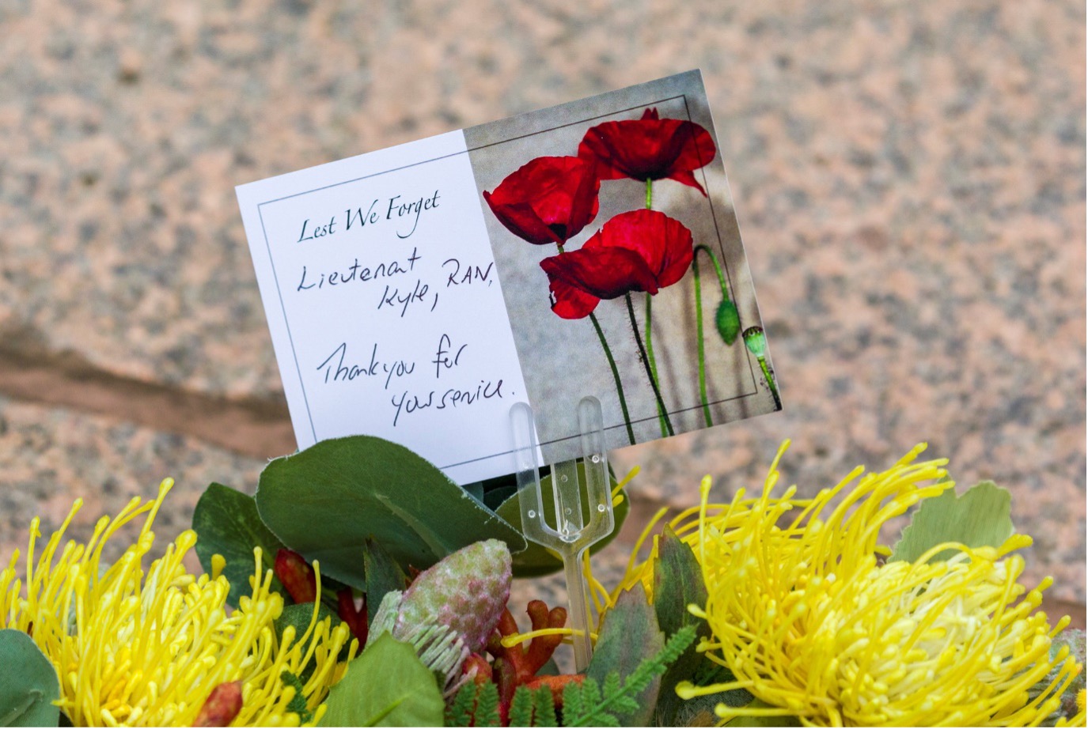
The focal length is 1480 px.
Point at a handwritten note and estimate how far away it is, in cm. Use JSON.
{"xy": [516, 285], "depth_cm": 33.1}
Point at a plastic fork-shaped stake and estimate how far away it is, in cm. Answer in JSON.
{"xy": [569, 507], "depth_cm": 33.0}
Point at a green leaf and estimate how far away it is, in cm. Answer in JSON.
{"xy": [370, 508], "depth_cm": 31.9}
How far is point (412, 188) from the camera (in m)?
0.330
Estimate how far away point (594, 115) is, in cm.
32.6
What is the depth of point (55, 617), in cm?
30.0
